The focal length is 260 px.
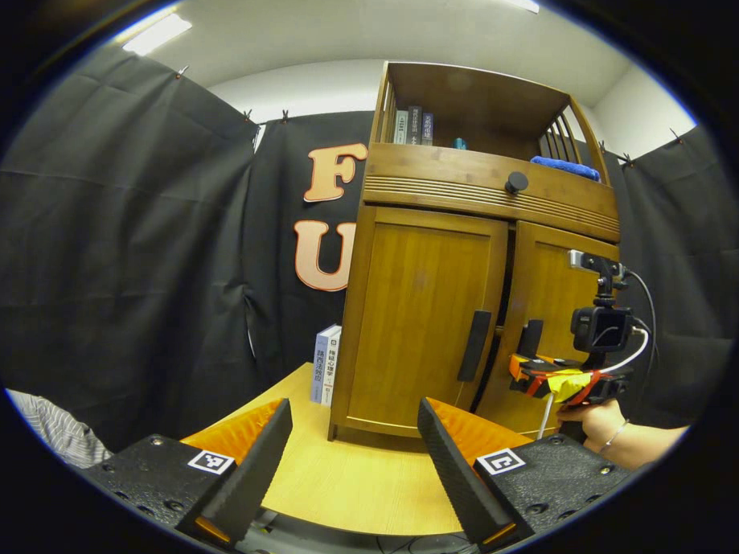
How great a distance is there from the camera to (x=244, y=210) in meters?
1.053

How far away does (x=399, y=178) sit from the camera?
454mm

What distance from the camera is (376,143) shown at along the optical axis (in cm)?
46.6

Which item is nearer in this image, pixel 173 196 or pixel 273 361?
pixel 173 196

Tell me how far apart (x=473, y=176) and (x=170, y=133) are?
37.35 inches

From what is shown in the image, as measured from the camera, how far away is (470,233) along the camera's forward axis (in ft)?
1.437

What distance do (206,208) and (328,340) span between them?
2.413 ft

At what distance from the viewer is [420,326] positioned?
1.479 feet

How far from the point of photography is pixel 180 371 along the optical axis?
73.0 cm

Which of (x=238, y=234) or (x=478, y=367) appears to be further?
(x=238, y=234)

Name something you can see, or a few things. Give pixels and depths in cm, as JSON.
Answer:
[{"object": "cabinet", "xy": [479, 184], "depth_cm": 43.0}]

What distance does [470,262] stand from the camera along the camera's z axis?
1.441 ft

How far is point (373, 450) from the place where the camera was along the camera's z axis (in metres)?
0.500

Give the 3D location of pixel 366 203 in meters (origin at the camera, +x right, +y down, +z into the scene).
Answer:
(-0.005, -0.156, 0.467)

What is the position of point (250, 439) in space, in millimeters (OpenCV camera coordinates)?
(-55, 87, 89)

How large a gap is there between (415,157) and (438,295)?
11.94 inches

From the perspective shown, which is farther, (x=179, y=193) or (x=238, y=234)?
(x=238, y=234)

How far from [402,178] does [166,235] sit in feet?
2.556
